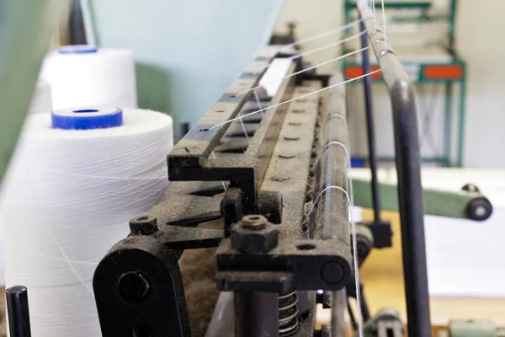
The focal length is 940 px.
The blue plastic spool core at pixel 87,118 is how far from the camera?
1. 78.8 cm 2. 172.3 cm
1
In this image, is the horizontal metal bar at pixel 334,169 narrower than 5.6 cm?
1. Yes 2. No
1
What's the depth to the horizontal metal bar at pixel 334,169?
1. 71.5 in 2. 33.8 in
2
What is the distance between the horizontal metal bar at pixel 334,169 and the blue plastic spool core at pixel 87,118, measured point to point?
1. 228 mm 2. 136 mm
1
